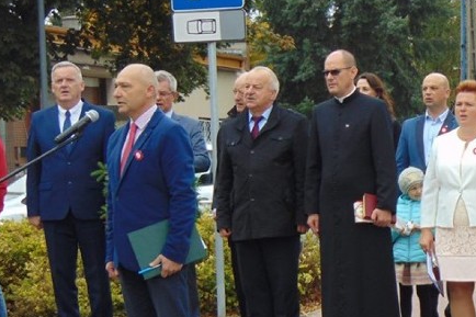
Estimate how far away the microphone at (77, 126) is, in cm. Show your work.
Edges: (55, 143), (97, 111)
Real size across the view ≈ 26.5 cm
Apparent size = √((97 − 55)² + (143 − 111)²) = 53 px
Focal length ≈ 1380 px
Depth = focal length × real size ÷ apparent size = 1380 × 26.5 ÷ 53 = 690.0 cm
